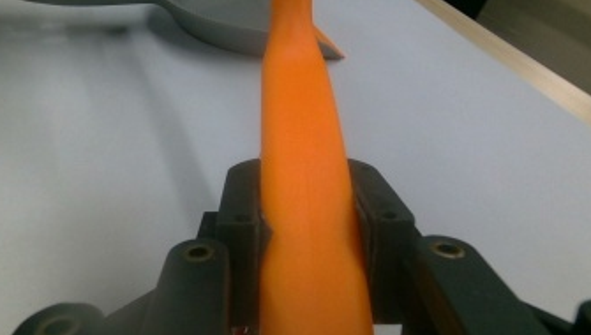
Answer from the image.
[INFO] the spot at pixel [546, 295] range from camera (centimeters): 20.3
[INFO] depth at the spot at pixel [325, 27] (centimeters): 38.9
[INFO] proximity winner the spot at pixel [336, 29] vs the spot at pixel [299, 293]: spot at pixel [299, 293]
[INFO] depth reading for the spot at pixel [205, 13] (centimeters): 35.8
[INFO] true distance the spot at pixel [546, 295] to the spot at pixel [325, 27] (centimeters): 29.4
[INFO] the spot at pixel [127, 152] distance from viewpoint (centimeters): 21.8
